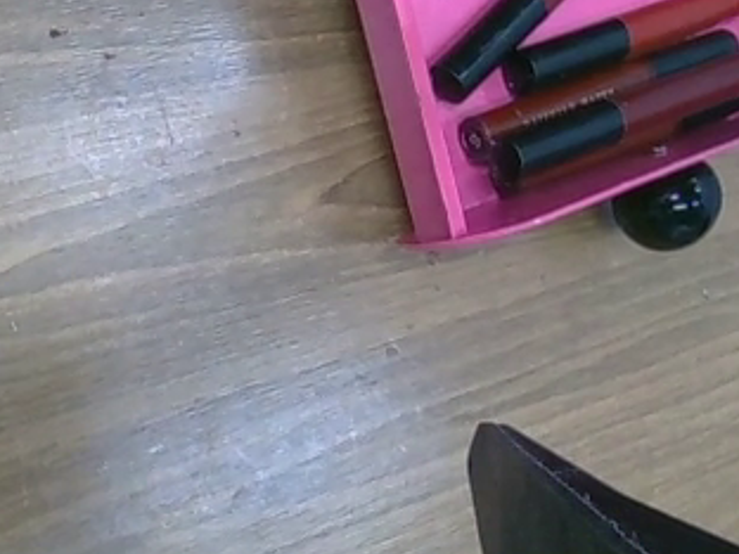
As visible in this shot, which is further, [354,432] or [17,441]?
[354,432]

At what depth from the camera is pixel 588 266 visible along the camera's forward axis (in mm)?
310

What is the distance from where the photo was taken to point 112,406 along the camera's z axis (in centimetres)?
23.0

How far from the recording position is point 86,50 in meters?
0.232

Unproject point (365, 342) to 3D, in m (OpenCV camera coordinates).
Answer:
(-0.002, 0.019, 0.268)

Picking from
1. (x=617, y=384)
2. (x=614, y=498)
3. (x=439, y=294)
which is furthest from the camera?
(x=617, y=384)

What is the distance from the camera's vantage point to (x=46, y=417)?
22.2 centimetres

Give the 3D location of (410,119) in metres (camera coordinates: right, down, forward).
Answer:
(0.010, -0.040, 0.246)

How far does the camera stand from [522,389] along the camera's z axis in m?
0.295

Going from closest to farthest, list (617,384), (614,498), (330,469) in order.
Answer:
(614,498) → (330,469) → (617,384)

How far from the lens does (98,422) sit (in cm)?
22.8

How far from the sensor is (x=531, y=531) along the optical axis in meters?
0.121

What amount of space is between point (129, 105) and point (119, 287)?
47mm

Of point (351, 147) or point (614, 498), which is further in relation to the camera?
point (351, 147)

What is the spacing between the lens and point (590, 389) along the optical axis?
0.308 metres

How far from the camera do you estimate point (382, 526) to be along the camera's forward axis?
0.879 feet

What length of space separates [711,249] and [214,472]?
0.194 m

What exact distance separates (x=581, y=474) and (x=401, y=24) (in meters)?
0.144

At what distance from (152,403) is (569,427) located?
0.454ft

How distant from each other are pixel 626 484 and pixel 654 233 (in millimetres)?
85

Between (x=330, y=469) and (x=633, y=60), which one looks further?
(x=633, y=60)

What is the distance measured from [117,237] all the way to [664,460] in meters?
0.200

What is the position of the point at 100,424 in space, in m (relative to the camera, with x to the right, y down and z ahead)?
(-0.068, 0.038, 0.228)
